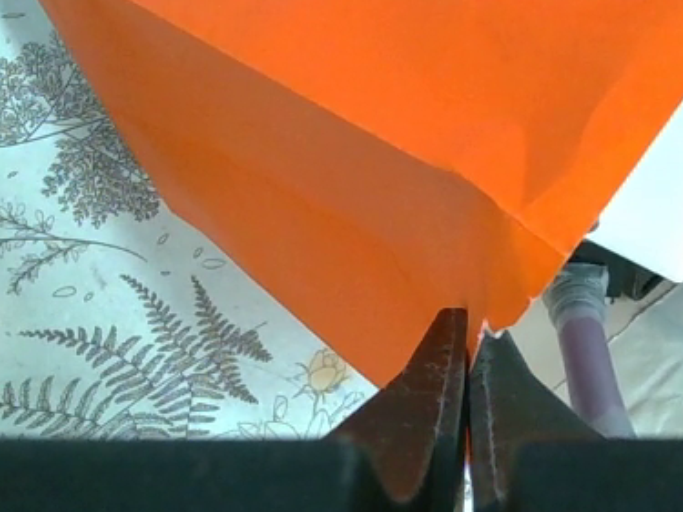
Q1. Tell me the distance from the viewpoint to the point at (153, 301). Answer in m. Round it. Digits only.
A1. 0.35

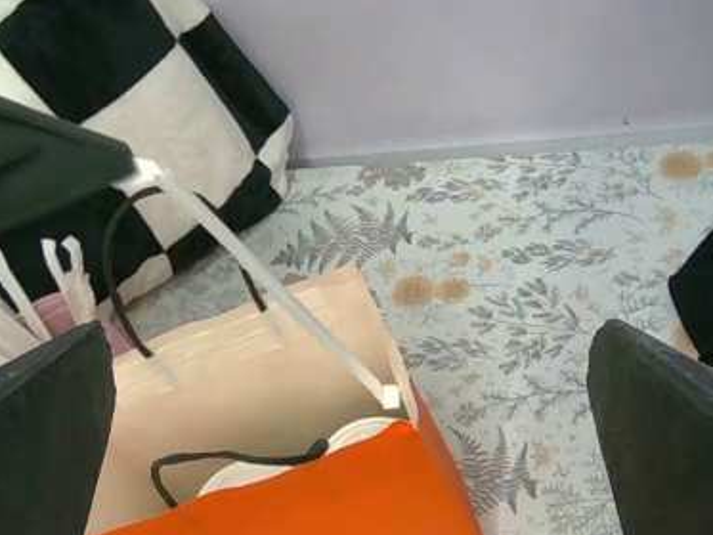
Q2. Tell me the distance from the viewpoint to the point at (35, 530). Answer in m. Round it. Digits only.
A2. 0.11

